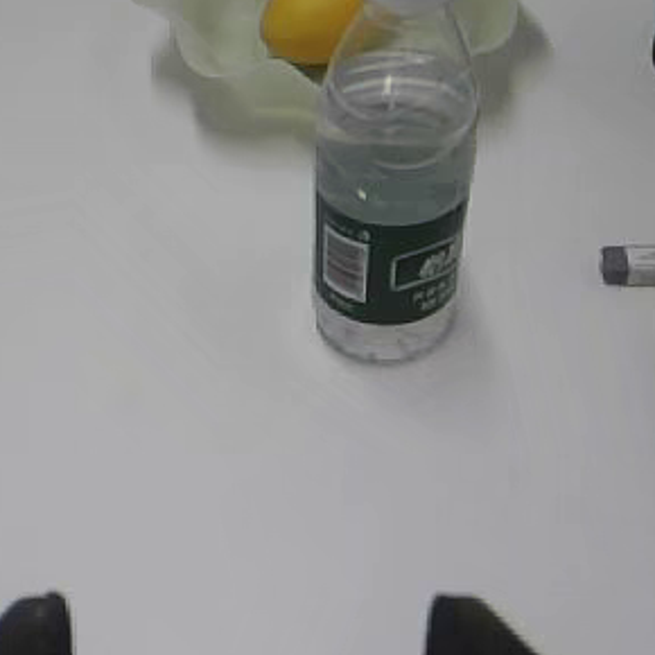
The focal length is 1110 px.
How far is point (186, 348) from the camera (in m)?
0.468
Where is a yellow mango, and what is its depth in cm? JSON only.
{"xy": [312, 5], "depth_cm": 55.4}
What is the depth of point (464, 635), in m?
0.105
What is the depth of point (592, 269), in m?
0.481
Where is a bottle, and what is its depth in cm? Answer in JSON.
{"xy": [403, 95], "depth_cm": 36.6}
